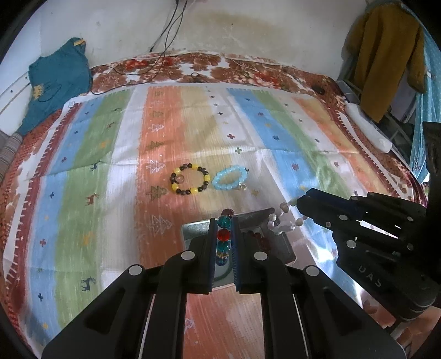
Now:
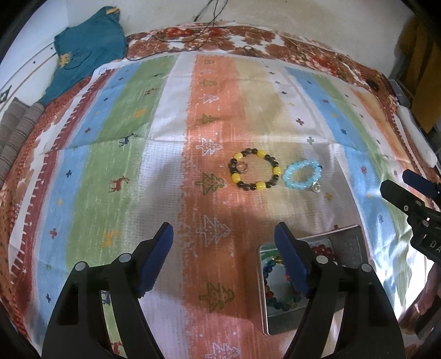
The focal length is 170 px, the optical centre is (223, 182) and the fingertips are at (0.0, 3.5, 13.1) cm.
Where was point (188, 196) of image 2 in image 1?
[141, 203]
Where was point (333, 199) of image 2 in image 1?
[260, 194]
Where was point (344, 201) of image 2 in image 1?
[271, 195]
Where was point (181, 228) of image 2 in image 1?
[136, 225]
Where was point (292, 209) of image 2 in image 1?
[221, 205]
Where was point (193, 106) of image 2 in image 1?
[144, 135]
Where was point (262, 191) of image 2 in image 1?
[196, 194]
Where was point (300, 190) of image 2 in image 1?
[227, 191]
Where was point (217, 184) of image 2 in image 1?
[161, 192]
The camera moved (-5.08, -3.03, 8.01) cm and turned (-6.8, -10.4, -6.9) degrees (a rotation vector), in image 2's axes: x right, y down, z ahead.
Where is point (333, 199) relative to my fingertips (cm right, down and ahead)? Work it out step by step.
Same point in image 1: (260, 194)
Lens distortion: too large to triangulate
Estimated depth ~ 23.6 cm
Right of the camera ~ 18.1 cm
Down from the camera ~ 2.9 cm
From the fingertips = (right, down, depth) - fingertips = (18.1, 2.9, 23.6) - (0.0, 3.5, 13.1) = (18.1, -0.6, 10.5) cm
Between the fingers? no
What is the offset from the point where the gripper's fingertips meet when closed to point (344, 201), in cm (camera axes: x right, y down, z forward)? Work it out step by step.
Same point in image 1: (271, 195)
Lens distortion: too large to triangulate
Estimated depth ~ 23.2 cm
Right of the camera ~ 20.5 cm
Down from the camera ~ 3.2 cm
From the fingertips = (right, down, depth) - fingertips = (20.5, 3.2, 23.2) - (0.0, 3.5, 13.1) = (20.5, -0.3, 10.1) cm
Between the fingers? no
